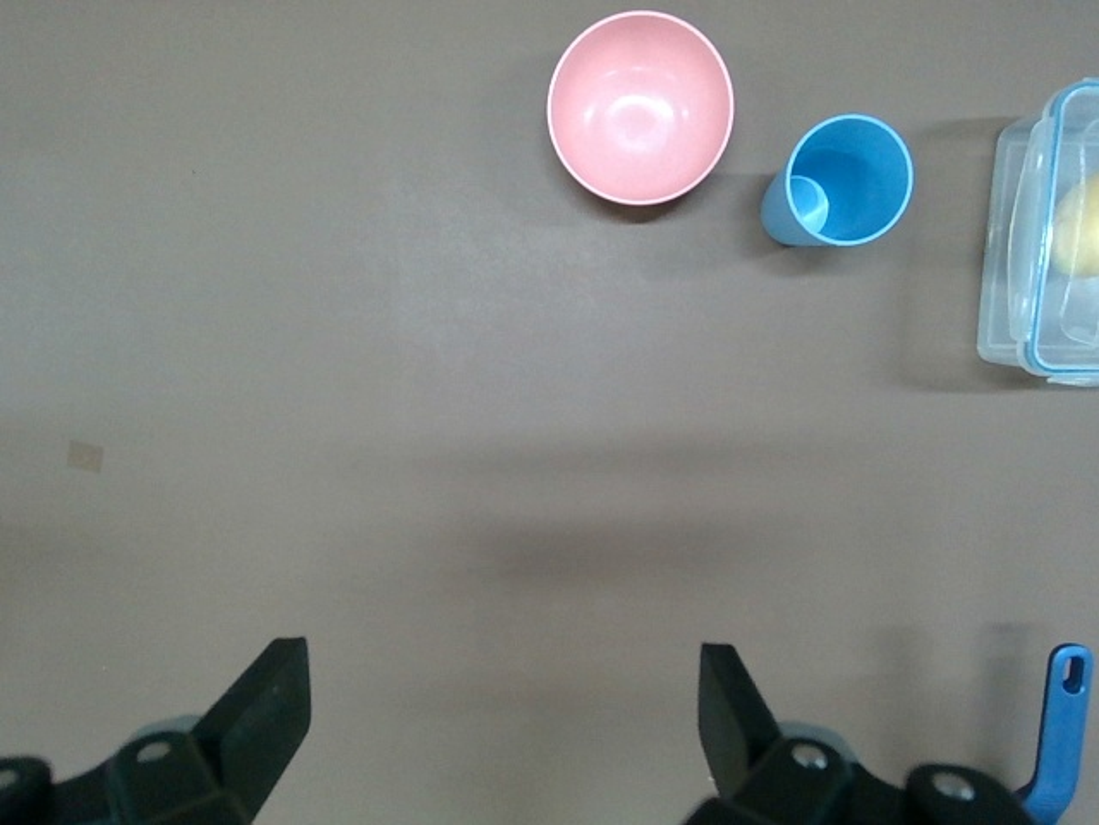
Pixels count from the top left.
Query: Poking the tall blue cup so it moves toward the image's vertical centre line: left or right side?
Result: Right.
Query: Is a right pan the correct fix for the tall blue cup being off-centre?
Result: Yes.
